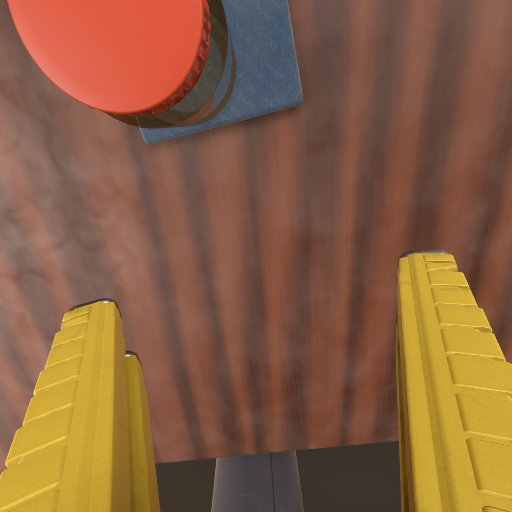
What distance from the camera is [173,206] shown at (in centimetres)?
25.4

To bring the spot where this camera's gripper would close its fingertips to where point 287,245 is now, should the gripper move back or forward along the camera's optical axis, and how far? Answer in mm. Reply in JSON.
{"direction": "forward", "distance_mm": 125}

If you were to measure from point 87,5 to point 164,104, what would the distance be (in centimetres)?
3.4

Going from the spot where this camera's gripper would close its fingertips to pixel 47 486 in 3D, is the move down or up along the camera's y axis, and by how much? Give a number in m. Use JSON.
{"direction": "down", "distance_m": 0.018}

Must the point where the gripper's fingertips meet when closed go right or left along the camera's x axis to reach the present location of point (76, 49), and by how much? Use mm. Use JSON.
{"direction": "left", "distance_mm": 61}

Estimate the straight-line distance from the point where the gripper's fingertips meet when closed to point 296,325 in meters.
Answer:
0.168

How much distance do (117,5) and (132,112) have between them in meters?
0.030

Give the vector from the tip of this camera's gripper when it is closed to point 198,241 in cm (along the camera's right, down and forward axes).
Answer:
(-5.2, -4.0, 12.2)

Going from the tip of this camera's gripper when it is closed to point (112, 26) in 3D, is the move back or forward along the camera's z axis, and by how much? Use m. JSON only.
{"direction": "back", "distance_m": 0.046}

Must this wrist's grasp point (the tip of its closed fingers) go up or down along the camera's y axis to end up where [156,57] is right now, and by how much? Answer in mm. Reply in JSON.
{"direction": "up", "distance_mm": 93}

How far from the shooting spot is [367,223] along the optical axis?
0.262 metres

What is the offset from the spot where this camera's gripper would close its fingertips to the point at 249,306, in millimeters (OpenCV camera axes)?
(-8, 20, 149)

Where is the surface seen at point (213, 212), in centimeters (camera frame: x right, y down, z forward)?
(-3.5, -3.6, 25.6)

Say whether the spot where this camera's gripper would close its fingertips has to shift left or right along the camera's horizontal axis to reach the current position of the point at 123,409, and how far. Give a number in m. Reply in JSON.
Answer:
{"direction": "left", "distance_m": 0.040}

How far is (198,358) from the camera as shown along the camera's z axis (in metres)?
0.317

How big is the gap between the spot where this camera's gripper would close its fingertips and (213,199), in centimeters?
13.6

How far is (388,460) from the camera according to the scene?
1.226 m

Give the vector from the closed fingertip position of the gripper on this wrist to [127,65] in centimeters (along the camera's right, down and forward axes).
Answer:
(-4.5, -9.1, -4.1)

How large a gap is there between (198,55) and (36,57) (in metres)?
0.053

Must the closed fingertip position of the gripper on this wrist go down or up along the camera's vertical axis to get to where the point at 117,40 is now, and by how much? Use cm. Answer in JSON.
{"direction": "up", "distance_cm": 9.8}
